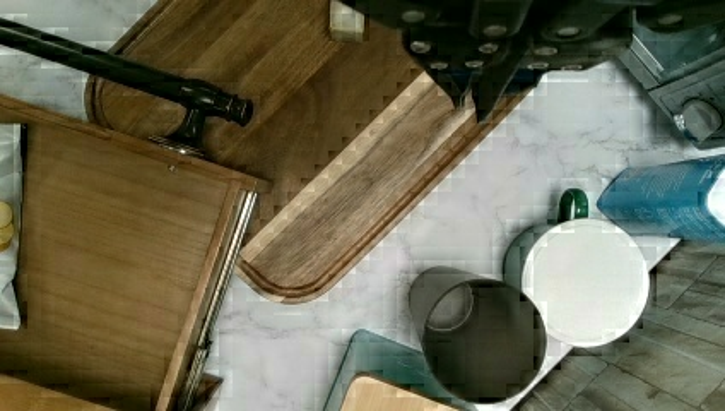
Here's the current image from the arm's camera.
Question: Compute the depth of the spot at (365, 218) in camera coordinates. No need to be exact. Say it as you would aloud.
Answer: Fifty-three centimetres

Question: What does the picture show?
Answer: A black gripper is above a marbled white surface with a wooden board, an open wooden drawer, cups and a blue container.

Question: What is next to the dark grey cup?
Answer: A mug with a round white top and a green handle is next to the dark grey cup.

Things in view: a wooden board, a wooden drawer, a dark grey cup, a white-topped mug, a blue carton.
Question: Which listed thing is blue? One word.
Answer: Carton

